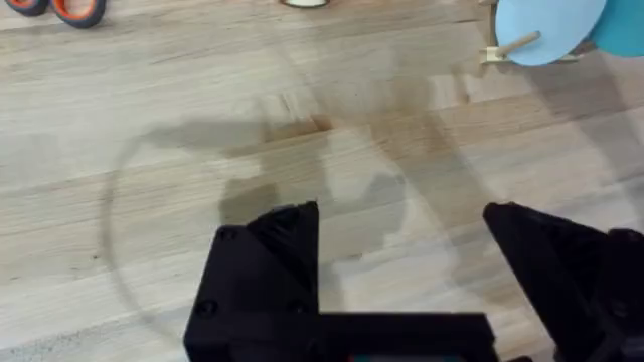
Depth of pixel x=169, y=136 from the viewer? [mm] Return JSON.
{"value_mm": 351}
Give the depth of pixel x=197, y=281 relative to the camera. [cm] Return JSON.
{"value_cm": 36.5}
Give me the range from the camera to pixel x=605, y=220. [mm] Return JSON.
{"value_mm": 468}
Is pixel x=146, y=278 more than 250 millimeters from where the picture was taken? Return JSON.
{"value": true}
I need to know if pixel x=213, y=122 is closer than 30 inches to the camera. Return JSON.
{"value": true}
